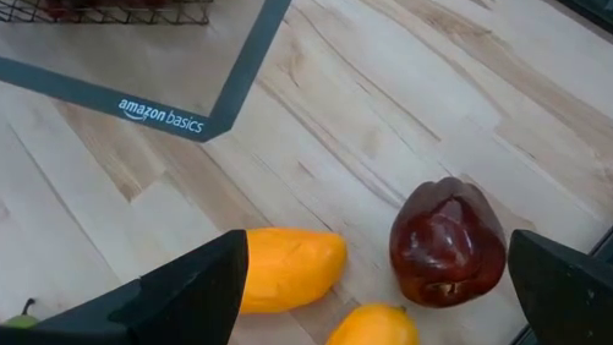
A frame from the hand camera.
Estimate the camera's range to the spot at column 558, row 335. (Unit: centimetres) 8
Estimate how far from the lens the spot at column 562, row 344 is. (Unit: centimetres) 8
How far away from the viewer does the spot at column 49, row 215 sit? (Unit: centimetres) 37
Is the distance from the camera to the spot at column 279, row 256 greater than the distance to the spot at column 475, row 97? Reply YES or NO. NO
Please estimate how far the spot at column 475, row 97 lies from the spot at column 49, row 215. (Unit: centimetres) 39
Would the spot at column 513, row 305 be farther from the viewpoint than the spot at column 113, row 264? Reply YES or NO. NO
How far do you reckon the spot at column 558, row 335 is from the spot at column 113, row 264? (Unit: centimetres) 34
